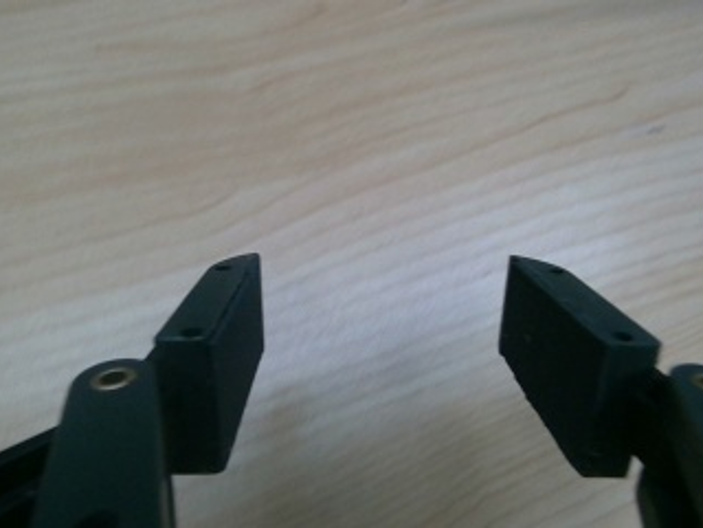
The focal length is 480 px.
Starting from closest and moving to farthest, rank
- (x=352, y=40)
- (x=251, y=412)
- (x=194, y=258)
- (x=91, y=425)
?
(x=91, y=425), (x=251, y=412), (x=194, y=258), (x=352, y=40)

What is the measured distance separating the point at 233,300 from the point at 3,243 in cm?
10.7

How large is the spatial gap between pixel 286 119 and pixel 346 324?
0.272 ft

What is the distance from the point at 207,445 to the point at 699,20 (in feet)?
0.871

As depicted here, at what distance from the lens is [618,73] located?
0.195 m

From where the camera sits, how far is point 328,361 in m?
0.132

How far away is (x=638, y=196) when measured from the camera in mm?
166

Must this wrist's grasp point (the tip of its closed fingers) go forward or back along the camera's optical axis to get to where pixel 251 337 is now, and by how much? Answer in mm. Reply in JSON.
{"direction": "back", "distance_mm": 21}

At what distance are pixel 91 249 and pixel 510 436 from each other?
13.3 cm

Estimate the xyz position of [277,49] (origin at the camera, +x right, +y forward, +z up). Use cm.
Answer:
(-3.0, 19.5, 8.8)

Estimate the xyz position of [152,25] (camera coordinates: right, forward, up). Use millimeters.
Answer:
(-85, 200, 102)

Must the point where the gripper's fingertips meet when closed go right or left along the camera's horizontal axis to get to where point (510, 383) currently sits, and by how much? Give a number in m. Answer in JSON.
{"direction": "right", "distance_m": 0.037}

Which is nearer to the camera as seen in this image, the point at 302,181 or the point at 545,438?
the point at 545,438

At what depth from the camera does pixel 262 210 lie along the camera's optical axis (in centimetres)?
15.5

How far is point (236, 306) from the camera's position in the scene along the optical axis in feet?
0.269

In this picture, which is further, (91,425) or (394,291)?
(394,291)

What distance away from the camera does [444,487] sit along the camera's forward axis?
11.8cm

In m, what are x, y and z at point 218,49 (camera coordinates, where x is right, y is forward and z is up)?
(-0.055, 0.195, 0.088)

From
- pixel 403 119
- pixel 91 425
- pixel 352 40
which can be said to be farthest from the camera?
pixel 352 40

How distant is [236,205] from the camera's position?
0.511ft

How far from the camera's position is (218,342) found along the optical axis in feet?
0.239

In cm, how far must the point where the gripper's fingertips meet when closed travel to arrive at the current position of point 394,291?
3.0

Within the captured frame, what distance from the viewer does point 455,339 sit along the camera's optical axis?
137mm

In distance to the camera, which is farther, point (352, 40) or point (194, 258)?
point (352, 40)

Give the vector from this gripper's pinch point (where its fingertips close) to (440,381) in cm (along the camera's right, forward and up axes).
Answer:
(1.8, 1.7, -2.5)

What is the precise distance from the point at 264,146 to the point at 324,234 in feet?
0.139

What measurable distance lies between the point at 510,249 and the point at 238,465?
10.2 centimetres
